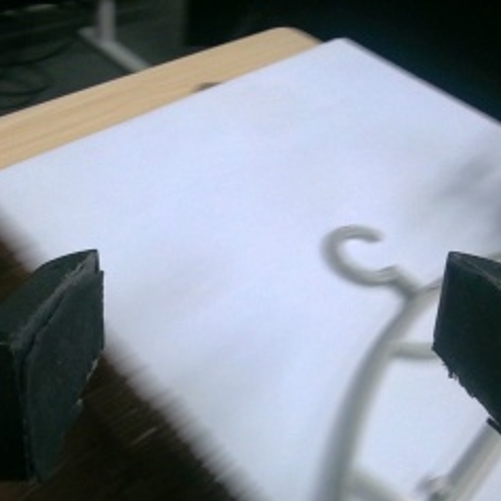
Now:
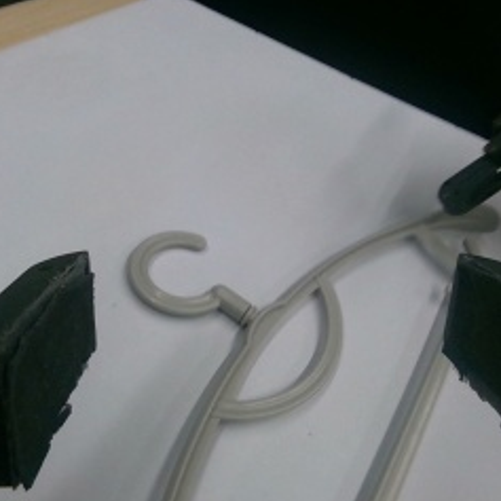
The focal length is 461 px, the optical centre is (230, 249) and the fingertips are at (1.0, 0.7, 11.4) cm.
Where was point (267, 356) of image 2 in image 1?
[427, 316]
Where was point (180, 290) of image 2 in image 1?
[366, 266]
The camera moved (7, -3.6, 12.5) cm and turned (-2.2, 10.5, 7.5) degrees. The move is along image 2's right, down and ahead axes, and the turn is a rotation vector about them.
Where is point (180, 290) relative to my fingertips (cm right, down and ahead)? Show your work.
In image 1: (366, 266)
Lens distortion: small
Corrected for the turn = (366, 266) rotated by (2.2, -10.5, -7.5) degrees = (278, 236)
Parallax in x = 278 − 180 = 98 px
Pixels from centre = 278 − 230 = 48 px
Depth = (focal length × move right − pixels from centre × move ahead) ÷ parallax = (461 × 7 − 48 × 12.5) ÷ 98 = (3227 − 600) ÷ 98 = 2627 ÷ 98 = 26.8 cm
Right of the camera = (x − centre x) × depth ÷ focal length = (180 − 230) × 26.8 ÷ 461 = -2.9 cm
Down from the camera = (y − centre y) × depth ÷ focal length = (290 − 249) × 26.8 ÷ 461 = 2.4 cm
From the fingertips = (right, down, depth) − fingertips = (-2.9, 2.4, 26.8) − (1.0, 0.7, 11.4) = (-3.9, 1.7, 15.4) cm
Between the fingers? no
